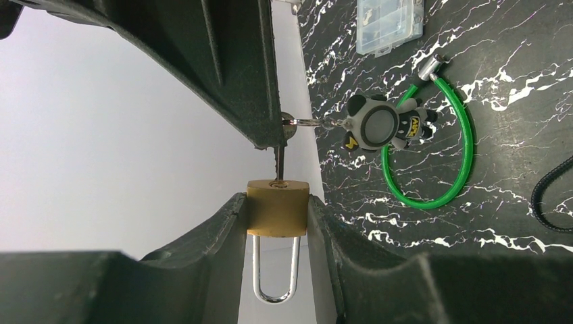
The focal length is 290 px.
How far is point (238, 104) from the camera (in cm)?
12.6
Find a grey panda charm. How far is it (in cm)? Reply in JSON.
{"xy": [378, 125], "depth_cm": 14.7}
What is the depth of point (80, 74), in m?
0.676
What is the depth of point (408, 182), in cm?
54.9
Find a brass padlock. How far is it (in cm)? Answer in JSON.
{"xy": [277, 197], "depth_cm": 13.5}
